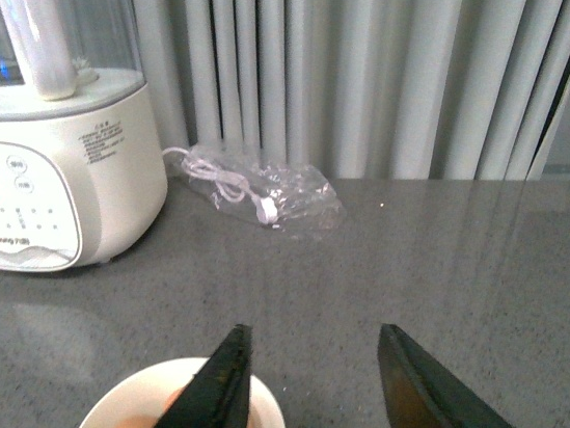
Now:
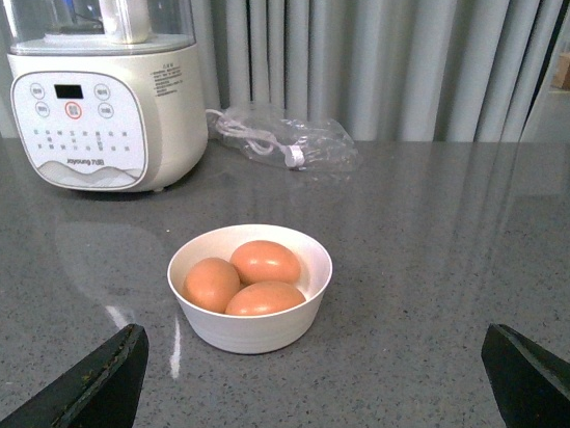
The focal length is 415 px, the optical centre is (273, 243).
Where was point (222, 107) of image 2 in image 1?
[189, 143]
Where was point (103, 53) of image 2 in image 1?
[15, 118]
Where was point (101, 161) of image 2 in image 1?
[26, 240]
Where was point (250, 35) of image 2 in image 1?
[217, 64]
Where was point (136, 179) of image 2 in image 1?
[70, 259]
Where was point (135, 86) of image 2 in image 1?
[58, 157]
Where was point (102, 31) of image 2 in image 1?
[22, 82]
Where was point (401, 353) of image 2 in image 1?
out of view
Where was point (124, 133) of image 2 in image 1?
[49, 210]
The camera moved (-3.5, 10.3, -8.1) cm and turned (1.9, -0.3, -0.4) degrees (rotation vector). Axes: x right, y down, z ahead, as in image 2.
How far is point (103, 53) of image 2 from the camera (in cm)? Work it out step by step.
Same point in image 1: (15, 118)
Lens distortion: small
Corrected for the turn = (15, 118) rotated by (-1.9, 0.3, 0.4) degrees = (21, 131)
Shift in x = 21 − 103 = -82 px
Pixels from centre = 21 − 273 = -252 px
Depth = (focal length × move right − pixels from centre × move ahead) / shift = (415 × (-3.5) − (-252) × (-8.1)) / (-82) = (-1452.5 − 2041.2) / (-82) = -3493.7 / (-82) = 42.6 cm
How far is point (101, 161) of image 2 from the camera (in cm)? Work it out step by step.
Same point in image 1: (26, 240)
Lens distortion: small
Corrected for the turn = (26, 240) rotated by (-1.9, 0.3, 0.4) degrees = (29, 252)
Shift in y = 252 − 161 = 91 px
Pixels from centre = 252 − 243 = 9 px
Depth = (focal length × move down − pixels from centre × move ahead) / shift = (415 × 10.3 − 9 × (-8.1)) / 91 = (4274.5 − (-72.9)) / 91 = 4347.4 / 91 = 47.8 cm
